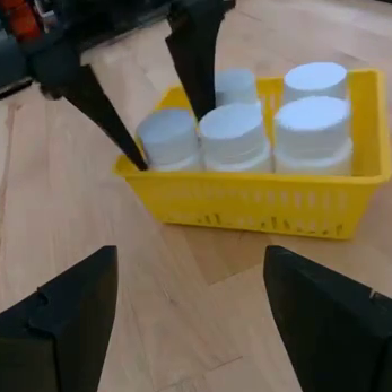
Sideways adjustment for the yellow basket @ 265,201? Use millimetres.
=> 52 mm right
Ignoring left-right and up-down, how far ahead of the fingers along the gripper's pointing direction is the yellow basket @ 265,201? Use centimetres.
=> 9.7 cm
